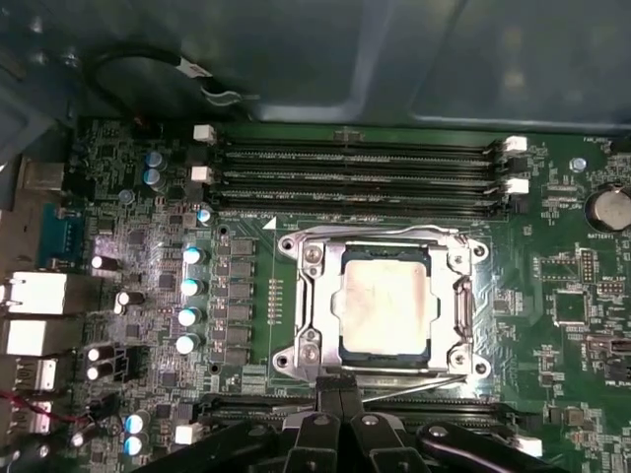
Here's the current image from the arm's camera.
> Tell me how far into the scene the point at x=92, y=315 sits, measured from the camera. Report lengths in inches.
7.4 in
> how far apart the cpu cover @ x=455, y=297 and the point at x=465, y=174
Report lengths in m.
0.061 m
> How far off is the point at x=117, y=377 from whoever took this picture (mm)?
174 mm
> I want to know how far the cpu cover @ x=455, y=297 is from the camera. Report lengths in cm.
18.3 cm
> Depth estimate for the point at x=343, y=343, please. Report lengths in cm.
17.9 cm
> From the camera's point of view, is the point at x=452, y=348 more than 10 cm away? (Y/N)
Y
